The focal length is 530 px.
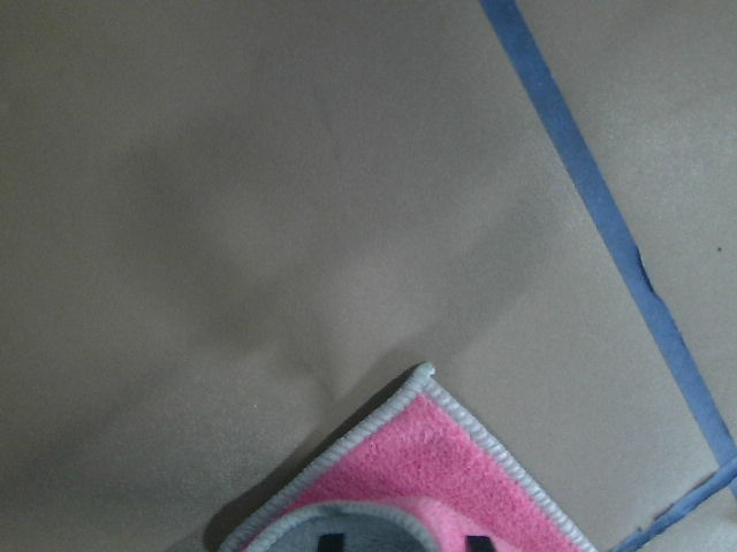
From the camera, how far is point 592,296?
197mm

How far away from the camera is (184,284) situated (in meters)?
0.17

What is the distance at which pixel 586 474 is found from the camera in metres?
0.21

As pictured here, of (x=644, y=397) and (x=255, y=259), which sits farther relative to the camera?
(x=644, y=397)

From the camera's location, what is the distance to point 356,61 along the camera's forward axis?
0.546ft

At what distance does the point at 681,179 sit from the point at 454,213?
0.09 m

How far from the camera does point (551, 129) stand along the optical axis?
18.1cm

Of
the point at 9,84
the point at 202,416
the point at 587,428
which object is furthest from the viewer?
the point at 587,428

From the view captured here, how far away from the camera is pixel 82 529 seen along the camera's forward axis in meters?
0.18

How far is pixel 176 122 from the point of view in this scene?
0.530 ft

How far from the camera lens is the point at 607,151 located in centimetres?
18.6

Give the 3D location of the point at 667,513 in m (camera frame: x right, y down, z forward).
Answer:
(0.125, 0.099, 0.223)

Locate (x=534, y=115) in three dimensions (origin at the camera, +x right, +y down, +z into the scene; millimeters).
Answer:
(56, -55, 179)

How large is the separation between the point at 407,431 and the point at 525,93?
0.405ft

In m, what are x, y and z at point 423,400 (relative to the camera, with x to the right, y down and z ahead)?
(0.020, 0.044, 0.191)

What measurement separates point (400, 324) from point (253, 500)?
8.2cm

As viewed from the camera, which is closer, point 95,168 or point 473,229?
point 95,168

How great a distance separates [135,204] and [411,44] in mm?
99

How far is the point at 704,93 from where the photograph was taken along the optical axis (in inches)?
7.38

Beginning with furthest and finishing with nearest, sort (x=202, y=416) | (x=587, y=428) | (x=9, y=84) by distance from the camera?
(x=587, y=428), (x=202, y=416), (x=9, y=84)

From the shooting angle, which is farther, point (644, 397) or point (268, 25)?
point (644, 397)

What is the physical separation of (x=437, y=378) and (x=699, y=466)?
12.4cm

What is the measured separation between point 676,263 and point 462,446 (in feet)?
0.34
